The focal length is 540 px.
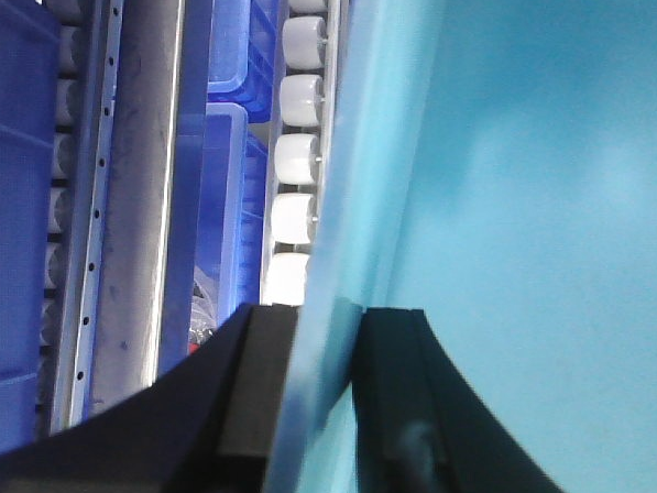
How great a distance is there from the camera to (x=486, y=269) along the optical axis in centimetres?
17.6

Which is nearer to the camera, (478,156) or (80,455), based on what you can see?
(80,455)

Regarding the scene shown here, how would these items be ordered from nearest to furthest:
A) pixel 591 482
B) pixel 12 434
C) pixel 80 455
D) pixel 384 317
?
pixel 80 455
pixel 384 317
pixel 591 482
pixel 12 434

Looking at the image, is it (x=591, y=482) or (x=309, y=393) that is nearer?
(x=309, y=393)

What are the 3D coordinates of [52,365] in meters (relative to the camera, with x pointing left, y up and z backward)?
(0.159, -0.069, -0.316)

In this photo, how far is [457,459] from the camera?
71mm

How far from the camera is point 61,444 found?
2.60 inches

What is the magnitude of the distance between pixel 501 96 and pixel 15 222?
0.822 ft

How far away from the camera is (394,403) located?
84mm

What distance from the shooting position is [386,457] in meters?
0.075

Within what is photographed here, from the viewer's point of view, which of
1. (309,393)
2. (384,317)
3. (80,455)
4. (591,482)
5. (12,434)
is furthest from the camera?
(12,434)

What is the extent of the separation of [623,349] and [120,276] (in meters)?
0.252

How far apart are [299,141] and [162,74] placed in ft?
0.291

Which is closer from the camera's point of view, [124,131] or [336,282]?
[336,282]

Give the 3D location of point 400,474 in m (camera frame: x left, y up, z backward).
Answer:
(-0.009, -0.030, -0.073)

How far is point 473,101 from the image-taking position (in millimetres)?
177

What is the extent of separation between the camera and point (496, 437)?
77 millimetres

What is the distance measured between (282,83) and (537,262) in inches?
8.92

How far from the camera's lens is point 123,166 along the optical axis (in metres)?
0.312

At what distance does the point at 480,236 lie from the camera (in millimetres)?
176

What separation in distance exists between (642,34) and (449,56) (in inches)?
2.30

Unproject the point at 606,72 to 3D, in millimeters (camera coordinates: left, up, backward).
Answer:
(-87, 55, -170)

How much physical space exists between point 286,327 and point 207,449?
0.108 feet
